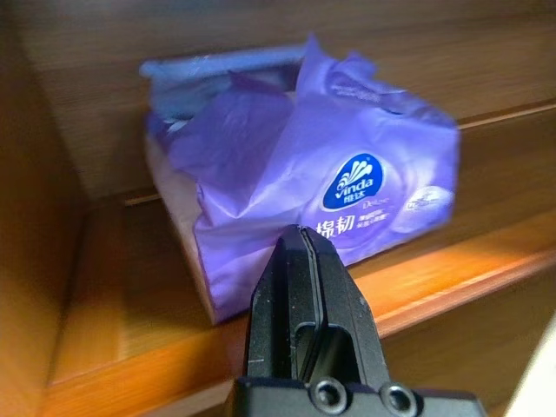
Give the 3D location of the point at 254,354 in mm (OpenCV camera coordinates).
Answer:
(-4, 28, 66)

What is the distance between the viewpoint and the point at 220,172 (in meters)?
0.114

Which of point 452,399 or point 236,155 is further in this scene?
point 236,155

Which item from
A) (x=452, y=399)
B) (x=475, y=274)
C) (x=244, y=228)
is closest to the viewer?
(x=452, y=399)

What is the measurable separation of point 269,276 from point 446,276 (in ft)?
0.304

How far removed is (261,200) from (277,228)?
1.3cm

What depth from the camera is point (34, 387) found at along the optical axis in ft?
0.329

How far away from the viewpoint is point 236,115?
135 millimetres

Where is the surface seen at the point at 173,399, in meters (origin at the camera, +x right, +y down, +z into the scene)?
(-0.031, 0.055, 0.099)

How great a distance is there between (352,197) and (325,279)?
45 mm

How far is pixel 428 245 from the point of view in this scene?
0.152m

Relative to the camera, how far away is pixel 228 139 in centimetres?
12.9

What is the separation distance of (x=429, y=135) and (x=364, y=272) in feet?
0.190

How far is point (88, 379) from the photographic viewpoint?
10.7cm

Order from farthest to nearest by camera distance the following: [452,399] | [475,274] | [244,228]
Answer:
[475,274] > [244,228] > [452,399]

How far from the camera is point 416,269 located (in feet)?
0.471

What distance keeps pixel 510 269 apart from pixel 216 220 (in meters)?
0.128

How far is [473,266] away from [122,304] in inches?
5.91

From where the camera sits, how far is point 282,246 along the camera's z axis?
0.094 metres

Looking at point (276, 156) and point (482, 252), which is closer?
point (276, 156)

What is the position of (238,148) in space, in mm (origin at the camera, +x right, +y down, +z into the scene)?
(-14, -22, 120)

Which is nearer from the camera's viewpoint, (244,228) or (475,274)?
(244,228)

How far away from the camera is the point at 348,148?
4.45 inches
